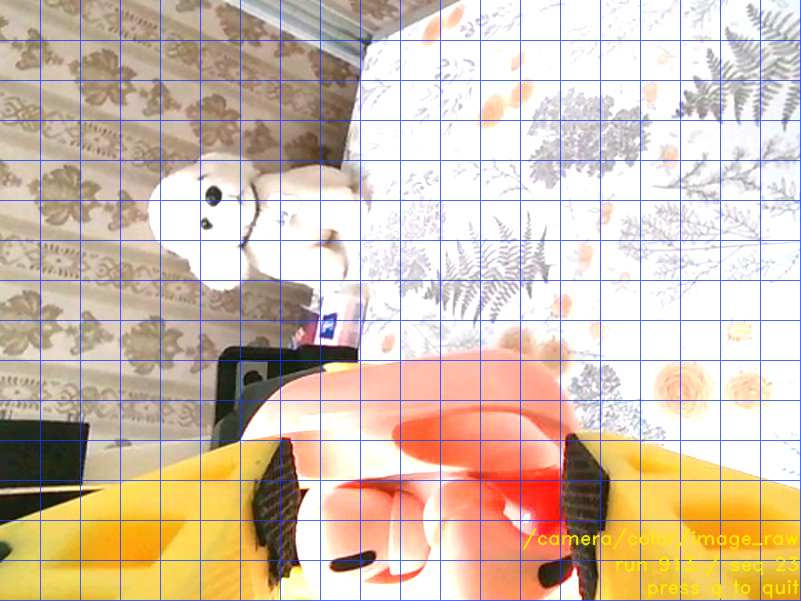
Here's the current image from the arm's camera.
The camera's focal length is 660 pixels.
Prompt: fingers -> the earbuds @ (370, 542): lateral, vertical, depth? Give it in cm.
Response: Left: 1.0 centimeters, down: 2.1 centimeters, forward: 0.4 centimeters.

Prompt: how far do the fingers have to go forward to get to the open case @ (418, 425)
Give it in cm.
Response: 0.8 centimeters.

